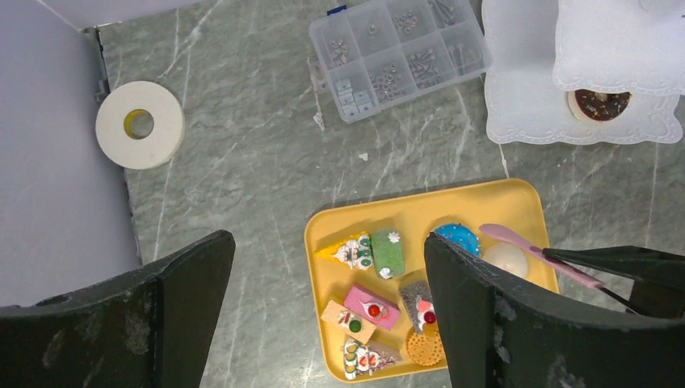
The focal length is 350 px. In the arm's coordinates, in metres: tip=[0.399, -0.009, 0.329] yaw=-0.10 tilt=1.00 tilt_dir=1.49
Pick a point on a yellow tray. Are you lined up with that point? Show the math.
Yellow tray: at (502, 201)
Going straight down, the gripper lands at: (343, 236)
Error right in the picture ≈ 0.209 m
Error up in the picture ≈ 0.047 m
Picture right, in the arm's axes = (cos(yaw), sin(yaw)) = (cos(-0.10), sin(-0.10)) = (0.995, -0.100)
Picture up, in the arm's axes = (-sin(yaw), cos(yaw)) = (0.100, 0.995)
Move = error right × picture right + error up × picture up = 0.209 × (0.995, -0.100) + 0.047 × (0.100, 0.995) = (0.213, 0.026) m
Goal = tip + move = (0.399, -0.009) + (0.213, 0.026) = (0.612, 0.017) m
Length of the move = √(0.213² + 0.026²) = 0.215 m
Lined up (within 0.02 m)? 0.215 ≥ 0.02, so no
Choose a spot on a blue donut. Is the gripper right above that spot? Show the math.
Blue donut: at (462, 232)
Going straight down, the gripper lands at: (343, 236)
Error right in the picture ≈ 0.148 m
Error up in the picture ≈ 0.007 m
Picture right, in the arm's axes = (cos(yaw), sin(yaw)) = (cos(-0.10), sin(-0.10)) = (0.995, -0.100)
Picture up, in the arm's axes = (-sin(yaw), cos(yaw)) = (0.100, 0.995)
Move = error right × picture right + error up × picture up = 0.148 × (0.995, -0.100) + 0.007 × (0.100, 0.995) = (0.148, -0.008) m
Goal = tip + move = (0.399, -0.009) + (0.148, -0.008) = (0.547, -0.017) m
Length of the move = √(0.148² + (-0.008)²) = 0.148 m
Lined up (within 0.02 m)? 0.148 ≥ 0.02, so no
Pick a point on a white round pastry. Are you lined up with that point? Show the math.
White round pastry: at (505, 256)
Going straight down, the gripper lands at: (343, 236)
Error right in the picture ≈ 0.201 m
Error up in the picture ≈ -0.023 m
Picture right, in the arm's axes = (cos(yaw), sin(yaw)) = (cos(-0.10), sin(-0.10)) = (0.995, -0.100)
Picture up, in the arm's axes = (-sin(yaw), cos(yaw)) = (0.100, 0.995)
Move = error right × picture right + error up × picture up = 0.201 × (0.995, -0.100) + (-0.023) × (0.100, 0.995) = (0.198, -0.043) m
Goal = tip + move = (0.399, -0.009) + (0.198, -0.043) = (0.597, -0.052) m
Length of the move = √(0.198² + (-0.043)²) = 0.203 m
Lined up (within 0.02 m)? 0.203 ≥ 0.02, so no
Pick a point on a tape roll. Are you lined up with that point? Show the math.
Tape roll: at (139, 153)
Going straight down, the gripper lands at: (343, 236)
Error right in the picture ≈ -0.277 m
Error up in the picture ≈ 0.109 m
Picture right, in the arm's axes = (cos(yaw), sin(yaw)) = (cos(-0.10), sin(-0.10)) = (0.995, -0.100)
Picture up, in the arm's axes = (-sin(yaw), cos(yaw)) = (0.100, 0.995)
Move = error right × picture right + error up × picture up = -0.277 × (0.995, -0.100) + 0.109 × (0.100, 0.995) = (-0.265, 0.136) m
Goal = tip + move = (0.399, -0.009) + (-0.265, 0.136) = (0.134, 0.127) m
Length of the move = √((-0.265)² + 0.136²) = 0.298 m
Lined up (within 0.02 m)? 0.298 ≥ 0.02, so no
